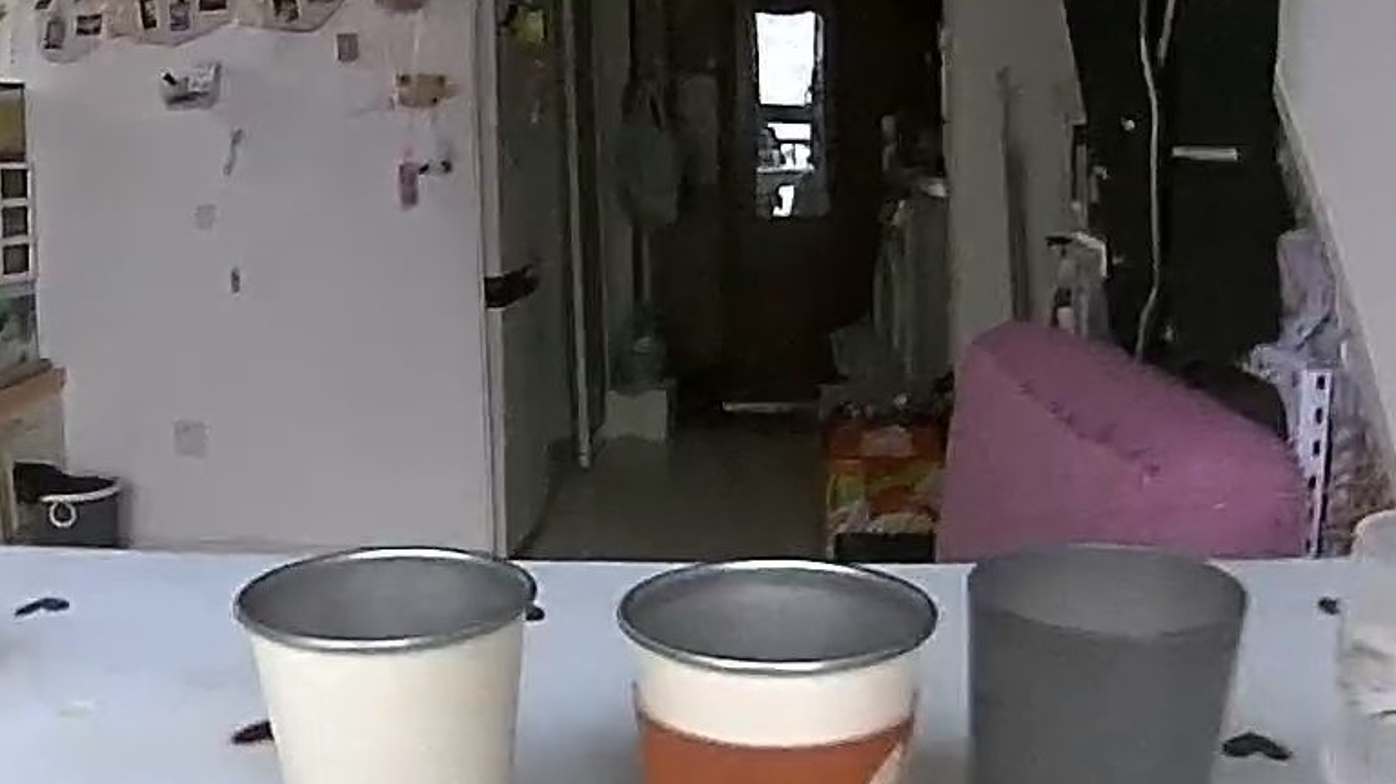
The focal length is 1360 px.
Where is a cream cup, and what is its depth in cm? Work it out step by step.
Location: (392, 753)
Edge pixels: (275, 752), (515, 752)
Apparent size = 515 - 275 = 240 px
Real size ≈ 6.3 cm
Depth = focal length × real size / apparent size = 1360 × 6.3 / 240 = 35.7 cm
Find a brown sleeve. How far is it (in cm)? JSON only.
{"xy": [774, 781], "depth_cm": 31.0}
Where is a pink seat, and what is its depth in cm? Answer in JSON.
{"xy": [1116, 462], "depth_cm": 91.4}
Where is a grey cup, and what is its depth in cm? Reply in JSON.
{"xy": [1098, 699], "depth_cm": 29.1}
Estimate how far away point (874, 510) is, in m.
2.82
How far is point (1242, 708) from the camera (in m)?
0.49
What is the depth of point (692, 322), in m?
4.71
